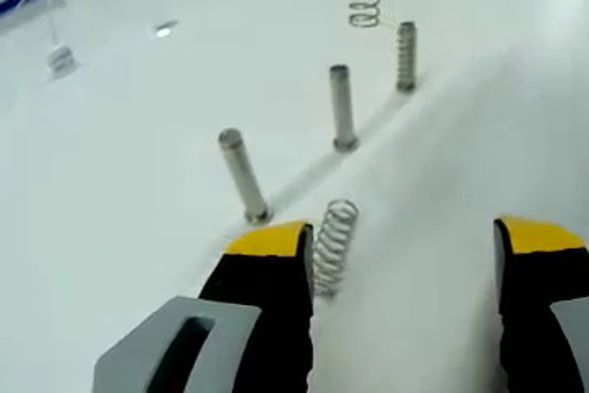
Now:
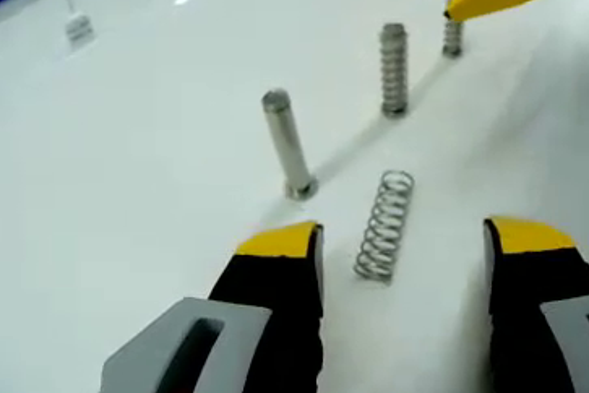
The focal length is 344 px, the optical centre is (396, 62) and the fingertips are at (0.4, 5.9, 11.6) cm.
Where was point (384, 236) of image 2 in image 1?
[328, 258]
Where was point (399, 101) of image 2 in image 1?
[350, 135]
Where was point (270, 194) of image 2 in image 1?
[231, 219]
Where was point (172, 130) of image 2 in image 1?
[144, 161]
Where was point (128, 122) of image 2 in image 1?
[106, 152]
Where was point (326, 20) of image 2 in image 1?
[288, 56]
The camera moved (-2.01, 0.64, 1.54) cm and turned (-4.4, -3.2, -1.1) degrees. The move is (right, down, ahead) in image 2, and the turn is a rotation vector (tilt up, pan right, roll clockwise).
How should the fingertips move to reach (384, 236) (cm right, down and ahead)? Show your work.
Same point in image 1: (328, 258)
Lens distortion: too large to triangulate
Depth by eye ≈ 13.1 cm
Right of the camera ≈ -0.5 cm
Down from the camera ≈ 7.3 cm
Offset = (right, down, depth) − fingertips = (-0.5, 7.3, 13.1) − (0.4, 5.9, 11.6) = (-0.9, 1.4, 1.5) cm
Would the fingertips close on that exact spot? no
